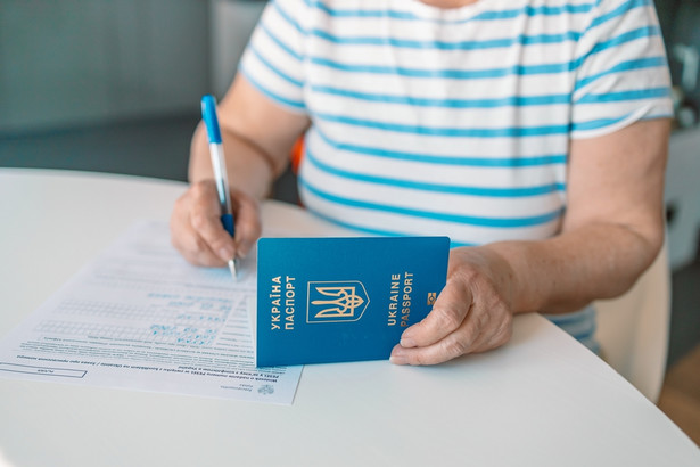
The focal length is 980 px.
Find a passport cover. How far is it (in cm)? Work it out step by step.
Pixel: (343, 296)
Edges: (252, 319), (445, 267)
Apparent size = sqrt((445 - 252)**2 + (319 - 267)**2) = 200 px
Actual size ~ 12.7 cm
Distance from the camera = focal length * actual size / apparent size = 980 * 12.7 / 200 = 62.2 cm
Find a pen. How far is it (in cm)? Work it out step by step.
Pixel: (220, 168)
Edges: (206, 95), (233, 277)
Apparent size = sqrt((233 - 206)**2 + (277 - 95)**2) = 184 px
Actual size ~ 14.0 cm
Distance from the camera = focal length * actual size / apparent size = 980 * 14.0 / 184 = 74.6 cm
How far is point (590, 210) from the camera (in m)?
0.796
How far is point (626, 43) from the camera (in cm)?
77.4
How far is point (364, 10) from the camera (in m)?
0.866
